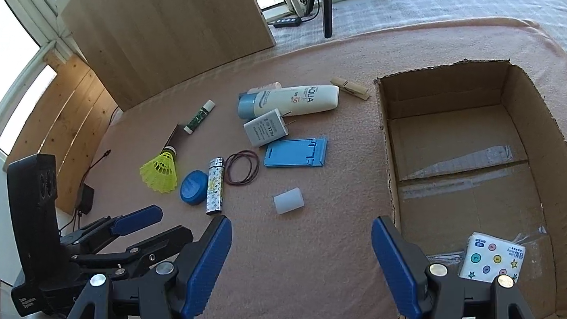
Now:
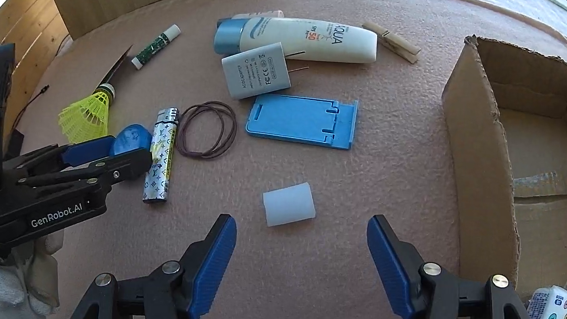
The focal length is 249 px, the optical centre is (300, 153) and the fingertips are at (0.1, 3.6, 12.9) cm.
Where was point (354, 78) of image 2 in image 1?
[326, 121]
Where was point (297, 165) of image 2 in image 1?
[294, 179]
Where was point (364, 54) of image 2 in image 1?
[328, 104]
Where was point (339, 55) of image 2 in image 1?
[313, 108]
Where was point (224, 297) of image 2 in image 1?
[256, 259]
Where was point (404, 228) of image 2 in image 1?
[357, 206]
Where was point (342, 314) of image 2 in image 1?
[322, 261]
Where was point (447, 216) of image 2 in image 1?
[387, 196]
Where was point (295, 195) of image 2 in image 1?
[291, 195]
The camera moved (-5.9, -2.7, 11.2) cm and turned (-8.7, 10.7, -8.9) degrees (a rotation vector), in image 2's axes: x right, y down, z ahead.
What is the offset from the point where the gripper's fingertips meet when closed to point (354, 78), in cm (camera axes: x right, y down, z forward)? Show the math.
Same point in image 1: (326, 121)
Lens distortion: small
Without the rotation = (326, 121) rotated by (8.7, -10.7, 8.9) degrees = (287, 83)
Disparity in x = 287 - 354 = -67 px
Pixels from centre = 287 - 300 = -13 px
Depth = (focal length * move right - pixels from centre * move ahead) / disparity = (249 * (-5.9) - (-13) * 11.2) / (-67) = (-1469.1 - (-145.6)) / (-67) = -1323.5 / (-67) = 19.8 cm
Right of the camera ~ 4.5 cm
Down from the camera ~ -6.2 cm
Offset = (right, down, depth) - fingertips = (4.5, -6.2, 19.8) - (0.1, 3.6, 12.9) = (4.4, -9.8, 6.9) cm
Between the fingers? no
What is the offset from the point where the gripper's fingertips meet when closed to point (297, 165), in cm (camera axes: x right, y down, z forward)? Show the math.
Same point in image 1: (294, 179)
Lens distortion: small
Without the rotation = (294, 179) rotated by (8.7, -10.7, 8.9) degrees = (246, 136)
Disparity in x = 246 - 297 = -51 px
Pixels from centre = 246 - 300 = -54 px
Depth = (focal length * move right - pixels from centre * move ahead) / disparity = (249 * (-5.9) - (-54) * 11.2) / (-51) = (-1469.1 - (-604.8)) / (-51) = -864.3 / (-51) = 16.9 cm
Right of the camera = (x - centre x) * depth / focal length = (297 - 300) * 16.9 / 249 = -0.2 cm
Down from the camera = (y - centre y) * depth / focal length = (165 - 153) * 16.9 / 249 = 0.8 cm
Offset = (right, down, depth) - fingertips = (-0.2, 0.8, 16.9) - (0.1, 3.6, 12.9) = (-0.3, -2.8, 4.0) cm
Between the fingers? no
